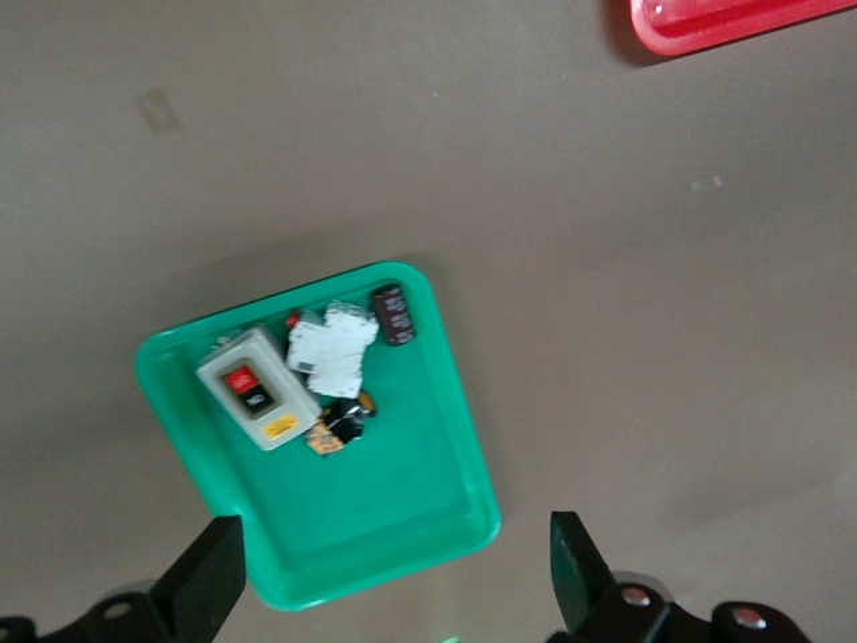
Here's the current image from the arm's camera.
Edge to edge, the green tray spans 10.4 inches.
